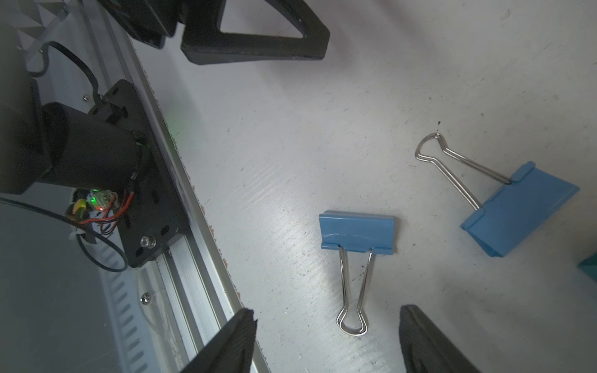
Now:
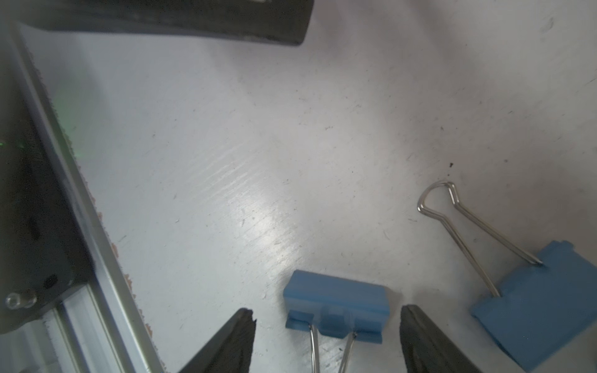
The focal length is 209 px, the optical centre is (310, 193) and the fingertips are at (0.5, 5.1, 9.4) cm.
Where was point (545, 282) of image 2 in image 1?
[516, 194]
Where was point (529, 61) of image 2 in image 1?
[493, 41]
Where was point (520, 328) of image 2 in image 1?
[498, 229]
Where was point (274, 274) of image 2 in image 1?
[311, 215]
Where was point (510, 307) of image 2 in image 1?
[489, 215]
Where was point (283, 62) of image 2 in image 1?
[312, 71]
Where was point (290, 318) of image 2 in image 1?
[324, 242]
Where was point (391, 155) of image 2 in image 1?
[393, 122]
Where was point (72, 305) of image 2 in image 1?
[175, 249]
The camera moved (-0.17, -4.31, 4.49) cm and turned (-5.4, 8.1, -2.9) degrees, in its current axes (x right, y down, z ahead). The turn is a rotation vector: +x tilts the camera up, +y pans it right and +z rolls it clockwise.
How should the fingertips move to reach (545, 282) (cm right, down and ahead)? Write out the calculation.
Match in image 1: (516, 194)
Lens distortion: small
With the camera's turn undone = (516, 194) rotated by (5.4, -8.1, 2.9) degrees = (465, 184)
Parallax in y = 184 − 282 = -98 px
Pixels from centre = 184 − 193 = -9 px
Depth = (focal length × move down − pixels from centre × move ahead) / parallax = (209 × (-4.31) − (-9) × 4.49) / (-98) = (-900.79 − (-40.41)) / (-98) = -860.38 / (-98) = 8.8 cm
Right of the camera ≈ 9.9 cm
Down from the camera ≈ 3.5 cm
Offset = (right, down, depth) − fingertips = (9.9, 3.5, 8.8) − (0.5, 5.1, 9.4) = (9.4, -1.6, -0.6) cm
Would closing now pinch that exact spot? no
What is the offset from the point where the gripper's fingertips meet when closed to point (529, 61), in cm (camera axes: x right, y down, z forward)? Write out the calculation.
Match in image 1: (493, 41)
Lens distortion: small
With the camera's turn undone = (493, 41) rotated by (5.4, -8.1, 2.9) degrees = (464, 37)
Parallax in x = 464 − 529 = -65 px
Pixels from centre = 464 − 310 = 154 px
Depth = (focal length × move right − pixels from centre × move ahead) / parallax = (209 × (-0.17) − 154 × 4.49) / (-65) = (-35.53 − 691.46) / (-65) = -726.99 / (-65) = 11.2 cm
Right of the camera ≈ 11.7 cm
Down from the camera ≈ -6.7 cm
Offset = (right, down, depth) − fingertips = (11.7, -6.7, 11.2) − (0.5, 5.1, 9.4) = (11.2, -11.8, 1.8) cm
Would closing now pinch that exact spot? no
